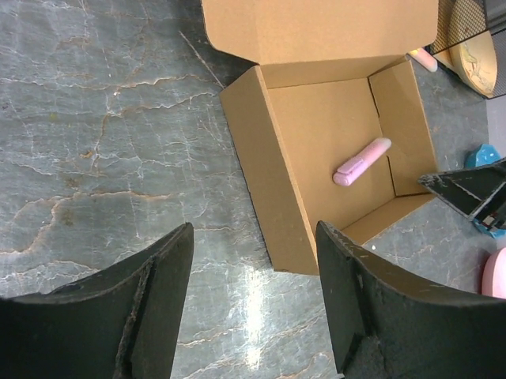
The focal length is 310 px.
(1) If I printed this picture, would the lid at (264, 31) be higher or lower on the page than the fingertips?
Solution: higher
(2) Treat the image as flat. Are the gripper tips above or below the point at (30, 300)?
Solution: above
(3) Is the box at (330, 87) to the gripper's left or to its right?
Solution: right
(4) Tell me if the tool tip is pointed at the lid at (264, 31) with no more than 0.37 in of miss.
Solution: nope
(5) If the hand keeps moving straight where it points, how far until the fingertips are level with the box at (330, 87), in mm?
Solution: roughly 267 mm
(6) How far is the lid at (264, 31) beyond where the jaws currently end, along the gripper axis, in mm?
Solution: roughly 170 mm
